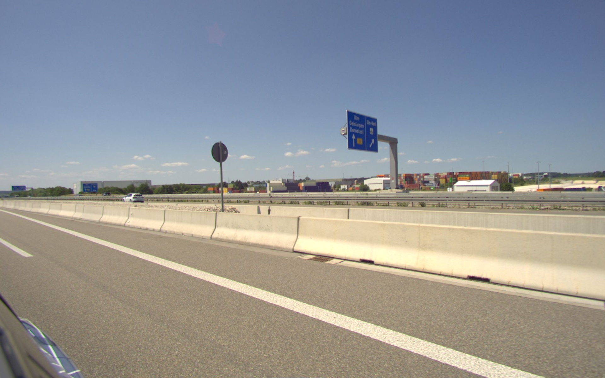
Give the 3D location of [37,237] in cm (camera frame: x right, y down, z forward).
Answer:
(-938, 173, 1134)

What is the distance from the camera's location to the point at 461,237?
17.5 ft

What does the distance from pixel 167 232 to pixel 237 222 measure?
3.92 metres

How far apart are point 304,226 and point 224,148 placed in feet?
19.0

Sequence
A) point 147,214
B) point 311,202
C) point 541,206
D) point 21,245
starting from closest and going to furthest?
point 21,245, point 147,214, point 541,206, point 311,202

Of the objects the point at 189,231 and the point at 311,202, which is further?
the point at 311,202

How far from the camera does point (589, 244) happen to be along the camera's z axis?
14.0 ft

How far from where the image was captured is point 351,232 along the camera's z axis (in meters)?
6.70

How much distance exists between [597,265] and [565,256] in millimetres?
335

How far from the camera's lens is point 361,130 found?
34089 mm

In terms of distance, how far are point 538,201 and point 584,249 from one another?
1840 centimetres

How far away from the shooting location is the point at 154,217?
12.9m

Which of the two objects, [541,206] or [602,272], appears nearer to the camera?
[602,272]

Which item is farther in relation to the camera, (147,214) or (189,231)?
(147,214)

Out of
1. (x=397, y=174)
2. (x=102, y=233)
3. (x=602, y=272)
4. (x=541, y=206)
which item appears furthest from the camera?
(x=397, y=174)

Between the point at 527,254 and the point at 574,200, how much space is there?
1838cm

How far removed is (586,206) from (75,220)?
30703mm

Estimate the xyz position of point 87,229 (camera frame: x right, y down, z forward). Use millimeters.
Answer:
(-9001, 1744, 13457)

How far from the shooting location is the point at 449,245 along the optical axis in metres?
5.41

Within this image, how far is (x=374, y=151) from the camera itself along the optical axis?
36.1 meters

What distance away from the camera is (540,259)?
15.1ft

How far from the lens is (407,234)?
593 centimetres

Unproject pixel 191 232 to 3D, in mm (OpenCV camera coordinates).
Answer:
(-3631, 1463, 10695)
